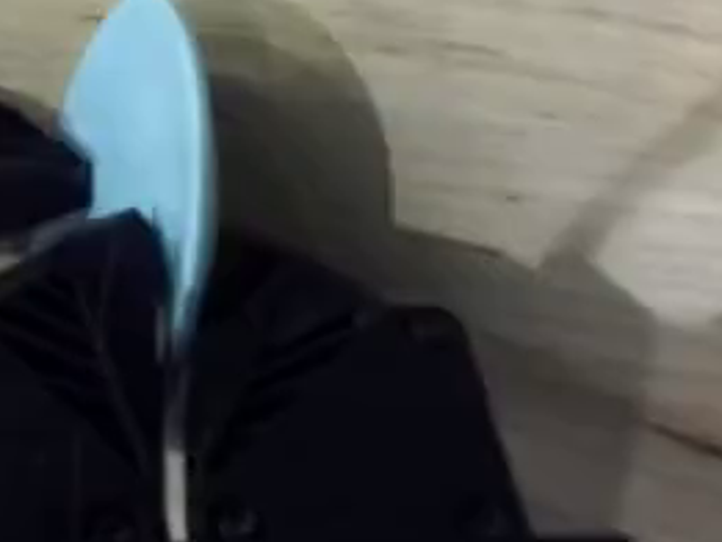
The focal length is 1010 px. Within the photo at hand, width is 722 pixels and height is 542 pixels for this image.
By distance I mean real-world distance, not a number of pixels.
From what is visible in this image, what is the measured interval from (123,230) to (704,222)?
0.098 m

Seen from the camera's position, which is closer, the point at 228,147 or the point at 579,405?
the point at 579,405

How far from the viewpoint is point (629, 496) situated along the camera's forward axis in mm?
197

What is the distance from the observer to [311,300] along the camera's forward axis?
0.545 feet

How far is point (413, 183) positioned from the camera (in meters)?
0.211

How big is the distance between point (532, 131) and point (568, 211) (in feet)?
0.053

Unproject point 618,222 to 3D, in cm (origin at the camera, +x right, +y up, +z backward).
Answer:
(4.4, 0.9, -19.2)

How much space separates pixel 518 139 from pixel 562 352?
40mm

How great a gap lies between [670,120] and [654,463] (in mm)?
60

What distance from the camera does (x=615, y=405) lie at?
0.196 m

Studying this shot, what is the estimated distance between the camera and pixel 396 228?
0.703 ft

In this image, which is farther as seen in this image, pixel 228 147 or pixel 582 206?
pixel 228 147

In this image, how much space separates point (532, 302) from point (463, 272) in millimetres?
15

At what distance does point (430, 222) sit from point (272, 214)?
3.9 cm

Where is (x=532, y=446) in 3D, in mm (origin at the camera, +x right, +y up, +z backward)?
(31, -33, -205)

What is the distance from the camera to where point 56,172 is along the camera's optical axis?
23.1 cm

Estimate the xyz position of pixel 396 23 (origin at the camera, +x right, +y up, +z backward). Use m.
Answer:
(0.007, 0.051, -0.209)

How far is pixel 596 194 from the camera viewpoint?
19.3 centimetres

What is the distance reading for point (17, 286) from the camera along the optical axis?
160 millimetres

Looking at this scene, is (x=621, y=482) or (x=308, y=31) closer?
(x=621, y=482)

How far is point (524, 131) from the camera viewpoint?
0.650 feet
